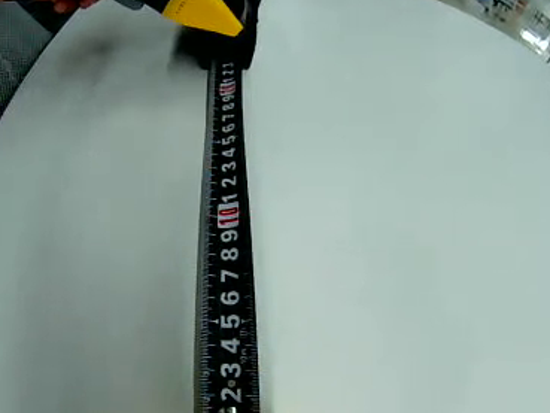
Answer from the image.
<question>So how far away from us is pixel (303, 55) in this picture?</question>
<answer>24.4 cm</answer>
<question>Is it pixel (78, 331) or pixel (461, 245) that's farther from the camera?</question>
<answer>pixel (461, 245)</answer>
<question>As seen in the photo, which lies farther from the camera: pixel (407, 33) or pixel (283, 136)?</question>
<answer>pixel (407, 33)</answer>
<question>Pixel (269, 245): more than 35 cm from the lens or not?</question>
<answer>no</answer>
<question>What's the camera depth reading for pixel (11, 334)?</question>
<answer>11.9 cm</answer>
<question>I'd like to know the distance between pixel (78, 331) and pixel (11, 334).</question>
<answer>4.8 cm</answer>
